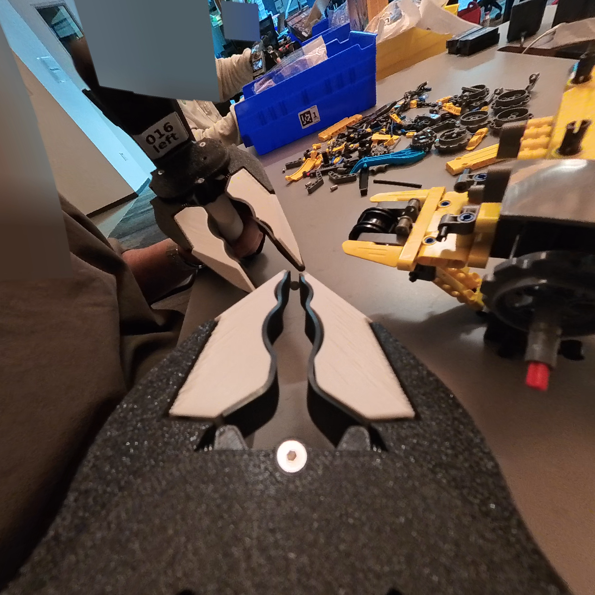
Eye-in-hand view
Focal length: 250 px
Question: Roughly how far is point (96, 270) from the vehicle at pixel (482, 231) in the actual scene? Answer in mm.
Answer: About 338 mm, straight-line.

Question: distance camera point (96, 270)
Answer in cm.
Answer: 26.8 cm.

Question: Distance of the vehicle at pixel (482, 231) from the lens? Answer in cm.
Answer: It's 11.7 cm away.

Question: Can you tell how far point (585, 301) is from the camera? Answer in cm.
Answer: That's 8.0 cm.

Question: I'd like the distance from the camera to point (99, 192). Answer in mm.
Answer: Around 3527 mm.

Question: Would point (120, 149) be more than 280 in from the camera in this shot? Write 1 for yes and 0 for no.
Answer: 0

